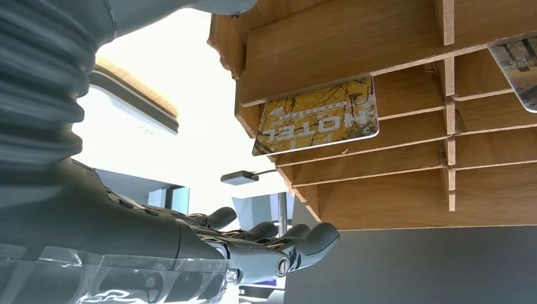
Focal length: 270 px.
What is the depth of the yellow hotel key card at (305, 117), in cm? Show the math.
Physical size ≈ 5.6 cm
Opposite edges: (259, 126), (375, 105)
Size in pixels = √((375 − 259)² + (126 − 105)²) = 118 px
Depth = focal length × physical size / size in pixels = 270 × 5.6 / 118 = 12.8 cm
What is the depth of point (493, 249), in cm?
26.8
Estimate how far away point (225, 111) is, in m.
0.340
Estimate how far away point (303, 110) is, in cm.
13.3
